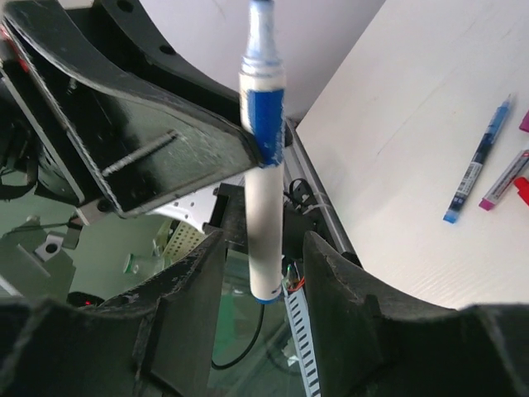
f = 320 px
Prompt: Fingers closer to the magenta-ended pen @ (488, 200) or the blue-labelled pen @ (261, 78)?
Response: the blue-labelled pen

Prompt: How far must the jaws travel forward to reach the level of the small blue pen cap @ (450, 217)?
Response: 8.7 cm

Prompt: Before grasping the small blue pen cap @ (450, 217), does the gripper need to go left?
Response: no

